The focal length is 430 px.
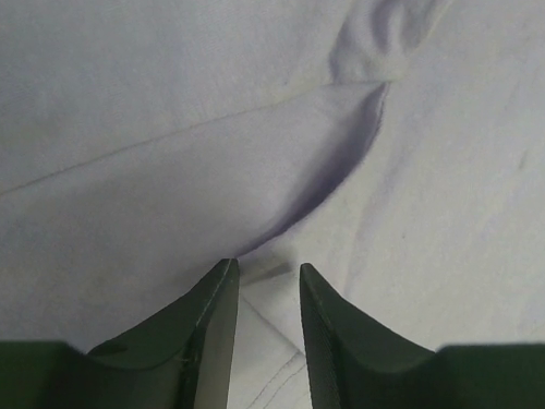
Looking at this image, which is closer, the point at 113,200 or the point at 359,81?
the point at 113,200

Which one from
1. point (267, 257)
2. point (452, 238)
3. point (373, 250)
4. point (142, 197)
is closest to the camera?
point (142, 197)

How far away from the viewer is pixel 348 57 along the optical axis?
0.465 ft

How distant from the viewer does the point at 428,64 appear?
6.35 inches

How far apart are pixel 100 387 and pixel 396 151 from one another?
0.15m

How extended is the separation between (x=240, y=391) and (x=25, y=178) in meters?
0.12

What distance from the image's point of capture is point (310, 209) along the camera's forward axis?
0.530ft

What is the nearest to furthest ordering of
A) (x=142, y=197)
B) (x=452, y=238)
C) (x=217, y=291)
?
(x=217, y=291), (x=142, y=197), (x=452, y=238)

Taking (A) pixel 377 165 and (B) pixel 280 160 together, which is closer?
(B) pixel 280 160

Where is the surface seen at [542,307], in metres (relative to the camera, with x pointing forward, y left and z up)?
(0.275, -0.176, -0.067)

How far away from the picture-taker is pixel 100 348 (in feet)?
0.24

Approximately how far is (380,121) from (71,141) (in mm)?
106

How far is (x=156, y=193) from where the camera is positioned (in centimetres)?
13.2

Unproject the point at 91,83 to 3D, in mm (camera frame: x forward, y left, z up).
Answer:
(113, 48, 32)

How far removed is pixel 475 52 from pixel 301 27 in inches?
3.19

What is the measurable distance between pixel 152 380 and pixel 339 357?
0.04m

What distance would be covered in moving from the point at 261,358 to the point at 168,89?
4.65 inches

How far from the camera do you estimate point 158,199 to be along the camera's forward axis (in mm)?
133

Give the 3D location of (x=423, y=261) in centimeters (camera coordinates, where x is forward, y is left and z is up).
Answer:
(20.4, -7.2, -2.7)

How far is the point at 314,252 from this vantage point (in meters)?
0.17

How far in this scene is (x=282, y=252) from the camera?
16.4cm

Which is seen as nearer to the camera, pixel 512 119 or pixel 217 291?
pixel 217 291

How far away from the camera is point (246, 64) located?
0.421 feet
